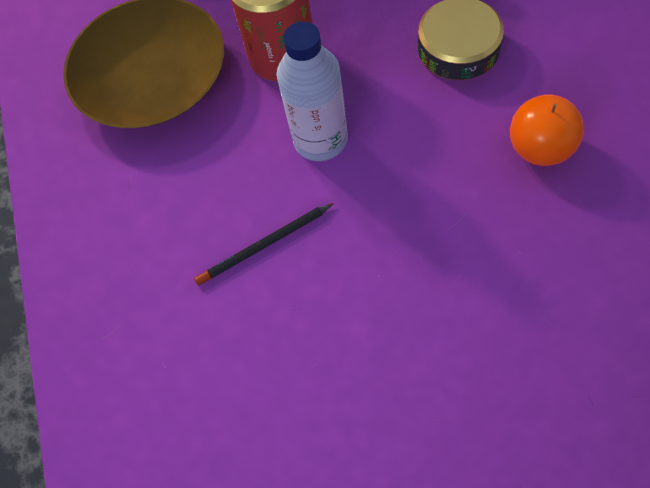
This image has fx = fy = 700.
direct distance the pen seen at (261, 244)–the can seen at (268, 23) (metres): 0.208
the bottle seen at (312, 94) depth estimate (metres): 0.601
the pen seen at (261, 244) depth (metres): 0.656
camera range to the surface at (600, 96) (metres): 0.697
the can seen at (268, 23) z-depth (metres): 0.659
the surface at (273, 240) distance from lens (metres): 0.658
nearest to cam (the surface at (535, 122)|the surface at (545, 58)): surface at (535, 122)
